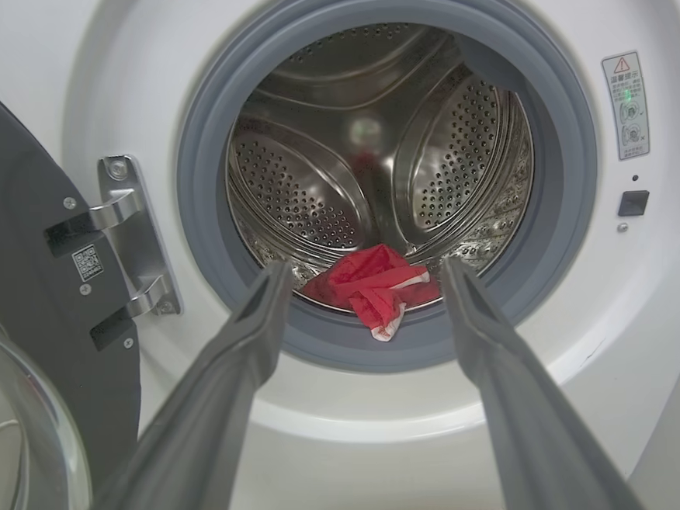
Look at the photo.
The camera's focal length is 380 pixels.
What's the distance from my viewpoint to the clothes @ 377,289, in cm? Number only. 45.0
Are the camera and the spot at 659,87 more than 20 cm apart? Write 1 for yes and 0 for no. 1
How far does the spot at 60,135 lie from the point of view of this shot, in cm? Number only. 27.7
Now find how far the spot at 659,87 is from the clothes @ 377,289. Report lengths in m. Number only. 0.319
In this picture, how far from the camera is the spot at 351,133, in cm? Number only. 65.9
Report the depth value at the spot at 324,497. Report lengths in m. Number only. 0.475
